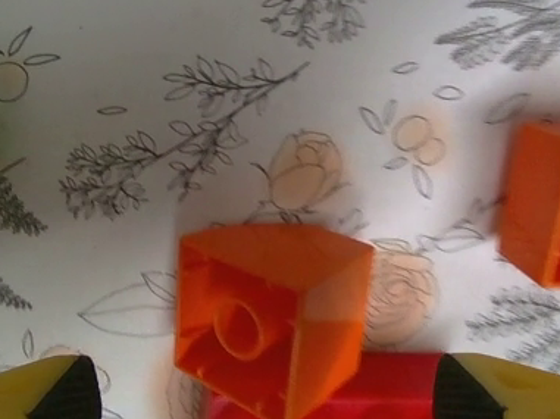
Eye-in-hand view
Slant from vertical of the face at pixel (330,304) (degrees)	46°
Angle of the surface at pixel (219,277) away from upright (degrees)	43°
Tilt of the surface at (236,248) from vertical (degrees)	2°
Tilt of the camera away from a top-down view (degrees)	22°
